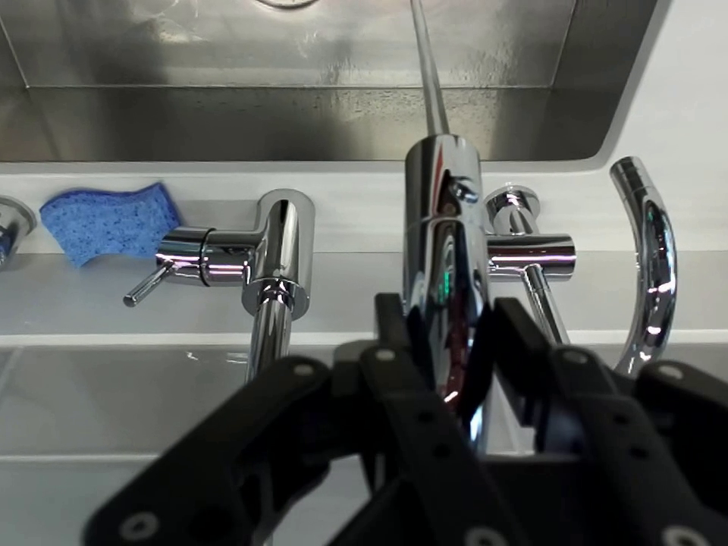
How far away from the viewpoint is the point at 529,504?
0.284 ft

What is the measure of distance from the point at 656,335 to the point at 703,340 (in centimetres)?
25.9

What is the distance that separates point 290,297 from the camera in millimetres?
429

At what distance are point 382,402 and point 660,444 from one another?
4.6 centimetres

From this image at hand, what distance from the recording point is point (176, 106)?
583 mm

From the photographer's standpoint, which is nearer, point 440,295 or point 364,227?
point 440,295

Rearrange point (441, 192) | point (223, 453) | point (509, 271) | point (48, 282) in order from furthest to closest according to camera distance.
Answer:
1. point (48, 282)
2. point (509, 271)
3. point (441, 192)
4. point (223, 453)

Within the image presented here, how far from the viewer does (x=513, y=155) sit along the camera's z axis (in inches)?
21.09

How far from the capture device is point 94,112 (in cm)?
56.8

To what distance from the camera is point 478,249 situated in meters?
0.189

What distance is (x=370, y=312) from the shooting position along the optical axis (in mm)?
497

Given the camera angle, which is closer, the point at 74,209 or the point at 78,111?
the point at 74,209

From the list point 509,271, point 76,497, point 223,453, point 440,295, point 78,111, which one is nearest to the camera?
point 223,453

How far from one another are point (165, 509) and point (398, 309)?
87 millimetres

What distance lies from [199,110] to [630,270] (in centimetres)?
46.1

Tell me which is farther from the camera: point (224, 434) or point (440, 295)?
point (440, 295)

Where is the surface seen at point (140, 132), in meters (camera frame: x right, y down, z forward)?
(-0.223, -0.141, 0.548)

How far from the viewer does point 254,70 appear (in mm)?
600

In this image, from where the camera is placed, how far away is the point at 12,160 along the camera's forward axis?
49.2cm

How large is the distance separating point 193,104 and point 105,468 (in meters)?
0.374

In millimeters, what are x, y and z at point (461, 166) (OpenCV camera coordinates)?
(36, -39, 207)

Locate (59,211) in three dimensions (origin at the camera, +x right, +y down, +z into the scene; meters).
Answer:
(-0.261, -0.053, 0.467)

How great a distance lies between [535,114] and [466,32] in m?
0.112
